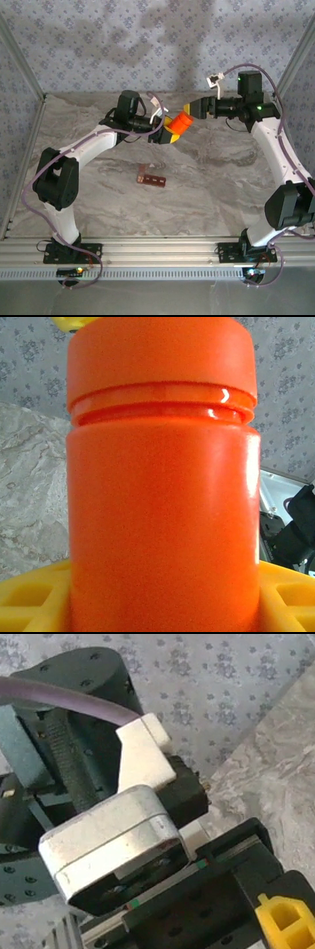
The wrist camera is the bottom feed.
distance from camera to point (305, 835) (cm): 55
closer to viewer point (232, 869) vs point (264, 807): point (232, 869)
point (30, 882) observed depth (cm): 27
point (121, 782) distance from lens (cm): 16
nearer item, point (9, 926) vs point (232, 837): point (232, 837)
